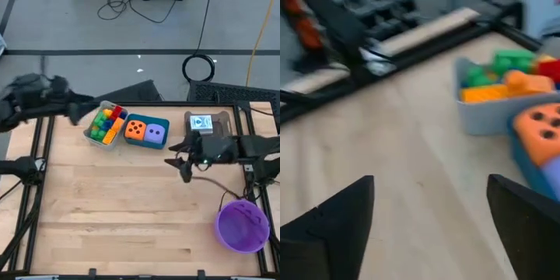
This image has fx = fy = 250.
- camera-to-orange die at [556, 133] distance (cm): 30.3
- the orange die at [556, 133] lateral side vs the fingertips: right
